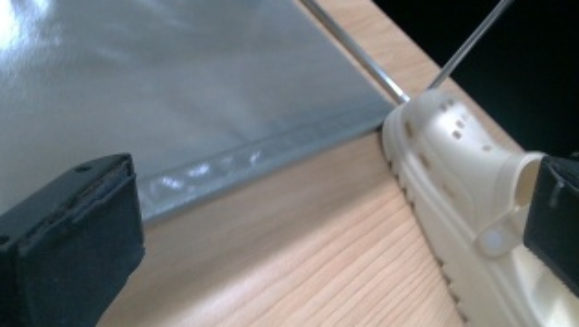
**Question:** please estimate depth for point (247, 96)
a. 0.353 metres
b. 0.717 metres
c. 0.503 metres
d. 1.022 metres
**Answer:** a

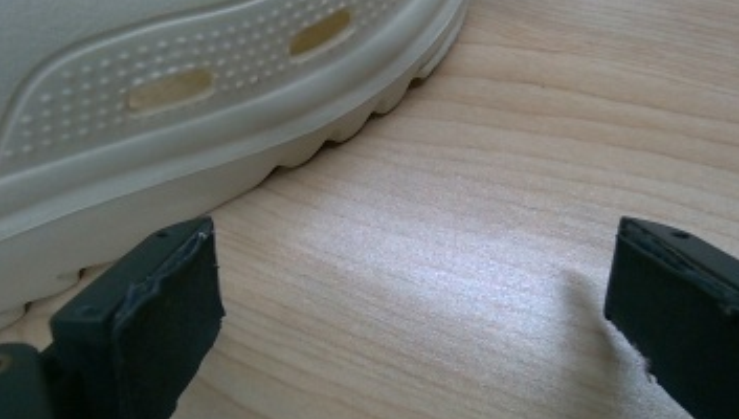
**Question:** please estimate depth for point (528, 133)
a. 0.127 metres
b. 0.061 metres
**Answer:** a

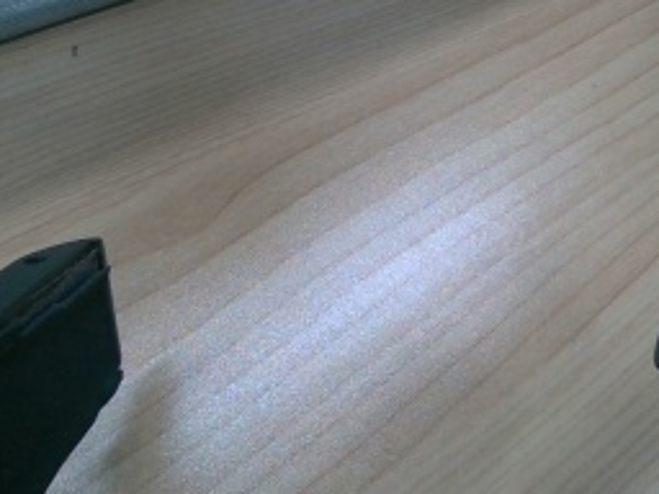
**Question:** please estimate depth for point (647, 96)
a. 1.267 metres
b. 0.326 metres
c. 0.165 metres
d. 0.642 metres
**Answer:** c

